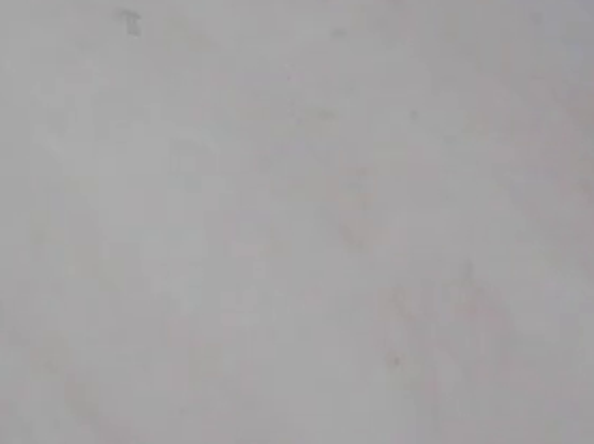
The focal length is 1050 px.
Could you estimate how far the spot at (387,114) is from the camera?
The depth of the spot at (387,114) is 12.3 in.

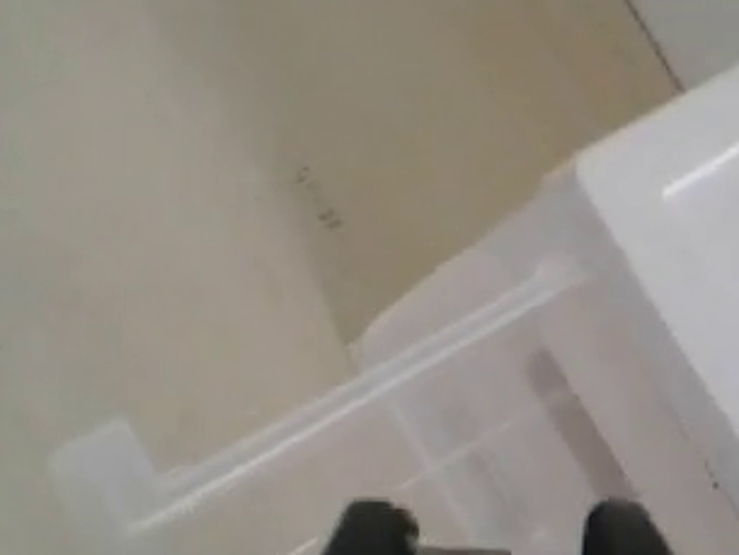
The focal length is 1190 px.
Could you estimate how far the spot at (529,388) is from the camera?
The depth of the spot at (529,388) is 21.4 in.

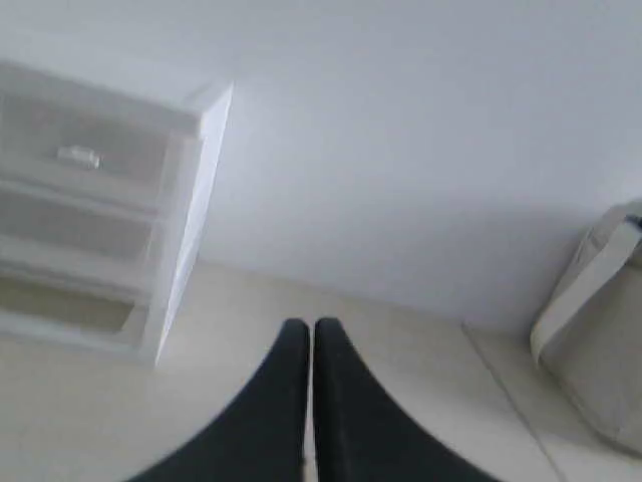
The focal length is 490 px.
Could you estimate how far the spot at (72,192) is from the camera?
The depth of the spot at (72,192) is 16.2 in.

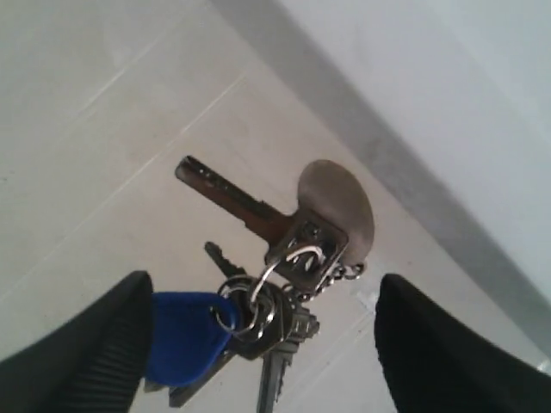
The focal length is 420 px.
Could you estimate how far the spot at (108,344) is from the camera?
The depth of the spot at (108,344) is 3.1 in.

